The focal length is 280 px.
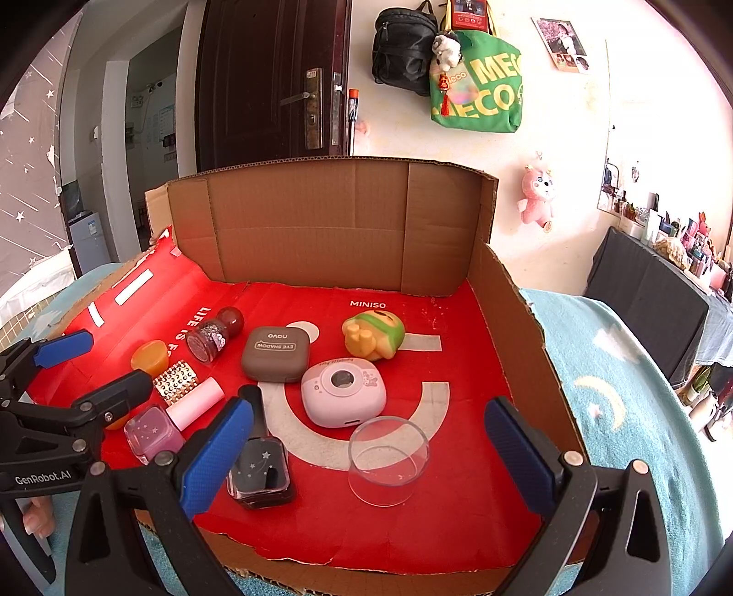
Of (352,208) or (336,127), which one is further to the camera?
(336,127)

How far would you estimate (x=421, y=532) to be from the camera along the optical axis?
0.352 ft

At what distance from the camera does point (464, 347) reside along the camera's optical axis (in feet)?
0.719

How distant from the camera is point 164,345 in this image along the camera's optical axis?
18.7cm

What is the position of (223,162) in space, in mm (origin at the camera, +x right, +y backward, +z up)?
(-584, -901, 633)

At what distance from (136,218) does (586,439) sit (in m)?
5.291

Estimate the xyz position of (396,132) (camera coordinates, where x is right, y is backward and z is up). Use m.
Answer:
(0.108, -0.874, 0.690)

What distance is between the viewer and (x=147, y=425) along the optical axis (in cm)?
12.3

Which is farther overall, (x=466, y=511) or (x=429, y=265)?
(x=429, y=265)

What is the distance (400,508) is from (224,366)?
16.0 centimetres

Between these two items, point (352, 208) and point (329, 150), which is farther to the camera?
point (329, 150)

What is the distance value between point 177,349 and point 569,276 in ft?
4.552

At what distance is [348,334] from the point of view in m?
0.196

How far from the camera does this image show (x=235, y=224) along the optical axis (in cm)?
27.0

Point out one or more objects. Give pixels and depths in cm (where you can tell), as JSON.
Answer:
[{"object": "cardboard box", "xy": [312, 220], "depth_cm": 26.0}, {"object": "teal blanket", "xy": [596, 390], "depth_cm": 18.4}, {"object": "clear cup", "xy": [388, 459]}, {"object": "dark nail polish bottle", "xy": [261, 472], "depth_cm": 11.5}]

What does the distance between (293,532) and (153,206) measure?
13.29 inches

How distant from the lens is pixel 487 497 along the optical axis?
0.119 meters

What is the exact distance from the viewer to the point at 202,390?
0.507 feet
